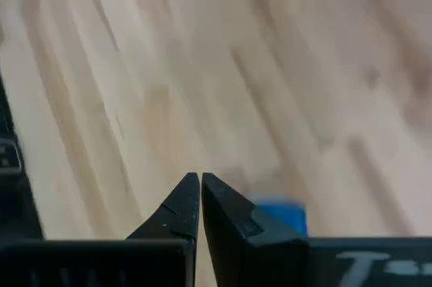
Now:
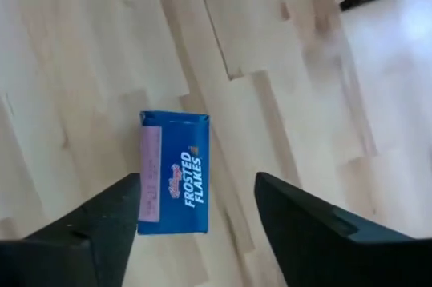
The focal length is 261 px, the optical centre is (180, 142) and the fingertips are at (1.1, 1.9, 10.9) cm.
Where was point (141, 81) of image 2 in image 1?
[234, 157]
